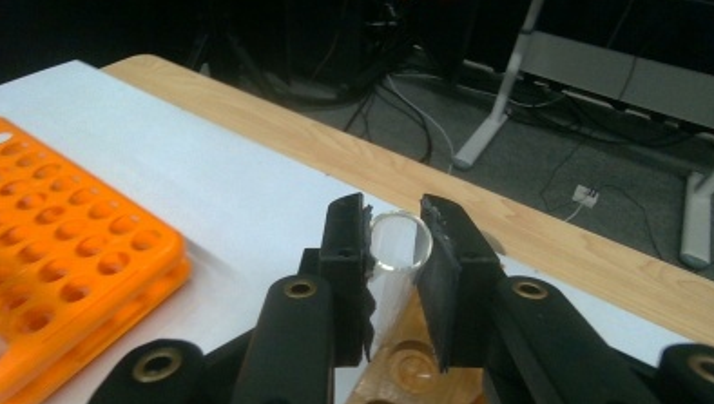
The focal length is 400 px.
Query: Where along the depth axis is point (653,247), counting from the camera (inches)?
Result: approx. 48.7 inches
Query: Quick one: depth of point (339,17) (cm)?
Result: approx. 142.7 centimetres
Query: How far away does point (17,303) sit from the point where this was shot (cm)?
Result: approx. 21.1 centimetres
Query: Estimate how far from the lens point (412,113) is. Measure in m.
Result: approx. 1.719 metres
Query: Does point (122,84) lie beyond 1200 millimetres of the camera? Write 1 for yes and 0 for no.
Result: 0
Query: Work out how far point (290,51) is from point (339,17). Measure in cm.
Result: approx. 23.4 centimetres
